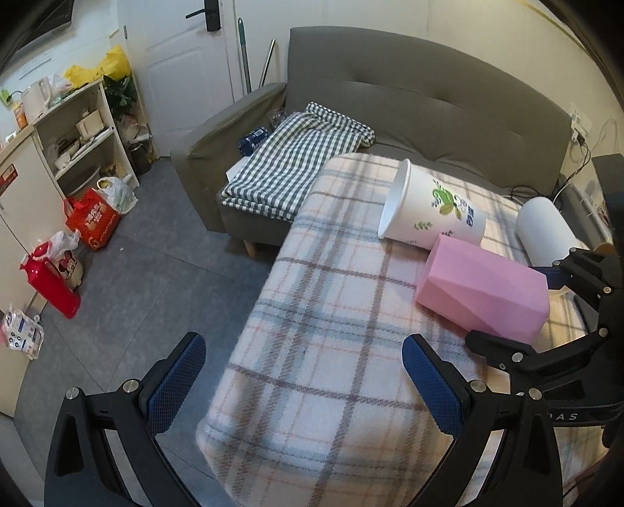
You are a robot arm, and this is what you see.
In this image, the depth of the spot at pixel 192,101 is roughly 102.8 cm.
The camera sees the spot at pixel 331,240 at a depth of 20.6 cm.
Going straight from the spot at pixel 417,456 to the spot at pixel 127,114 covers 198.2 cm.
